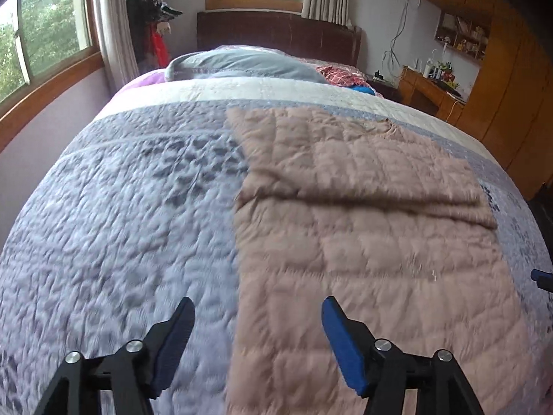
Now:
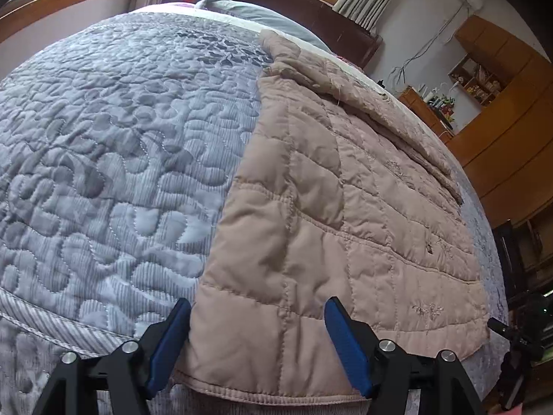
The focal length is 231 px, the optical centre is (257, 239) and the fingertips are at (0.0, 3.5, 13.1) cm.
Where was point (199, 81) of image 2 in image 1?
[173, 248]
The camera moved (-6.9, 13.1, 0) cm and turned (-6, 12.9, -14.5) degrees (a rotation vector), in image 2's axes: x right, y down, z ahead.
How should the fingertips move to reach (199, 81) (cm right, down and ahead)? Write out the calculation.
Match in image 1: (173, 248)
Lens distortion: too large to triangulate
Estimated depth: about 20.1 cm
Right of the camera: about -6.3 cm
Down from the camera: about -17.2 cm
From the fingertips = (right, down, depth) - fingertips = (-6.3, -17.2, 20.1) - (0.0, 3.5, 13.1) = (-6.3, -20.7, 7.0) cm
Between the fingers? no
